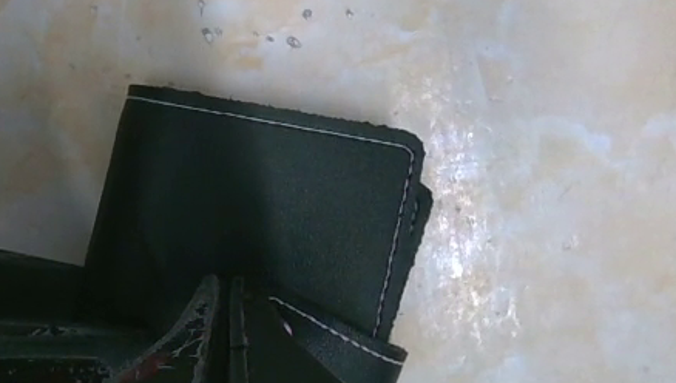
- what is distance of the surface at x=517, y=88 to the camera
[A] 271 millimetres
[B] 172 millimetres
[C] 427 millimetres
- [B]
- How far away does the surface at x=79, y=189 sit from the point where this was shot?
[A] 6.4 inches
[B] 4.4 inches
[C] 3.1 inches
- [A]
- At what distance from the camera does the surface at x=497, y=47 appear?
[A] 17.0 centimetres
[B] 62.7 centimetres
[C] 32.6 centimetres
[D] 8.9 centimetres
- [A]
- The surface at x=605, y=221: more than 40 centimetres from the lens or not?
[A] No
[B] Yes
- [A]
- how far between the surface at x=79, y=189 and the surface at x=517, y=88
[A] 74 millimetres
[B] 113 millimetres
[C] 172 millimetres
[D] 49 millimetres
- [B]
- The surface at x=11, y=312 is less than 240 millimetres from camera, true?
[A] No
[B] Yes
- [B]
